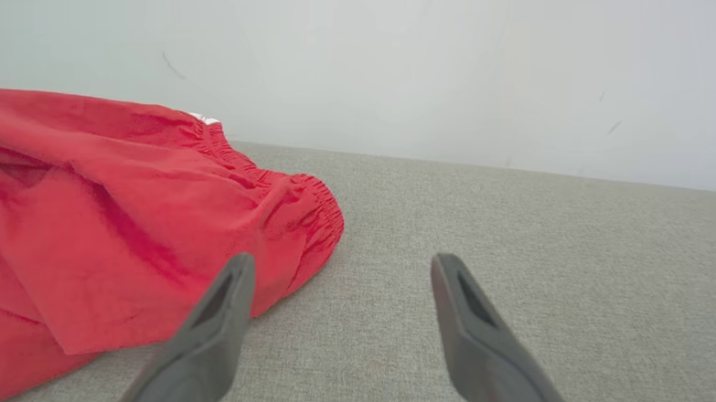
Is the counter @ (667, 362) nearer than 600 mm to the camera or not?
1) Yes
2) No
1)
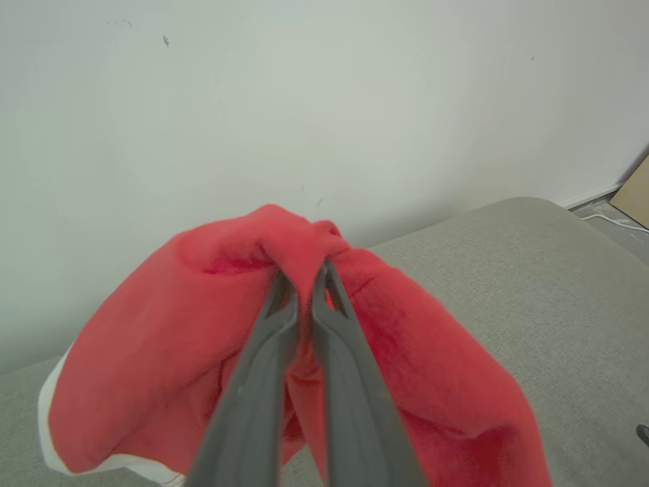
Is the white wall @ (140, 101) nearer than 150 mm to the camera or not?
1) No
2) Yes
1)
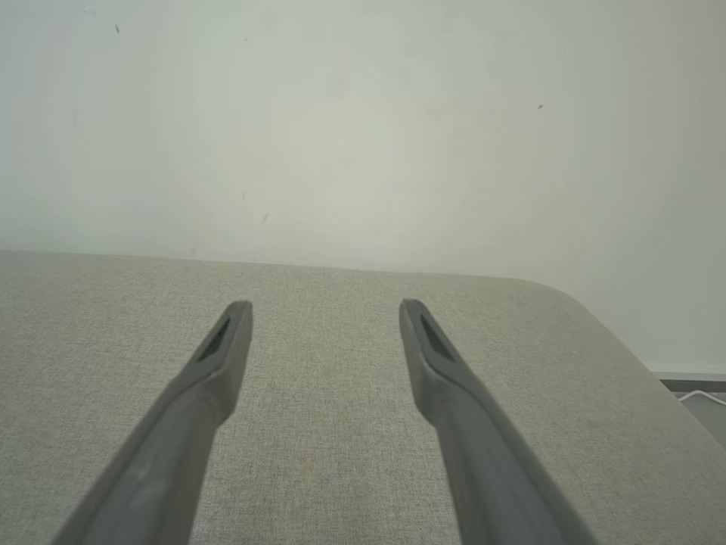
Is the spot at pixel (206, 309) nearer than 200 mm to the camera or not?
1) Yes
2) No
2)
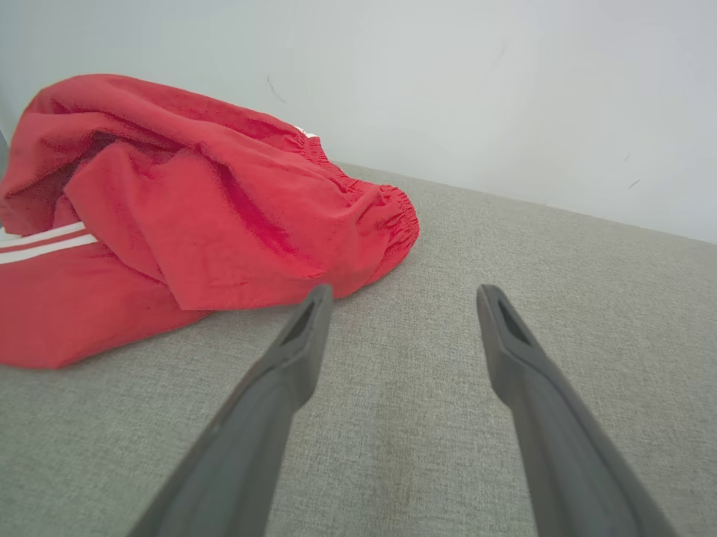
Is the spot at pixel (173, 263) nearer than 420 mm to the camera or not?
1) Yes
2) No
1)
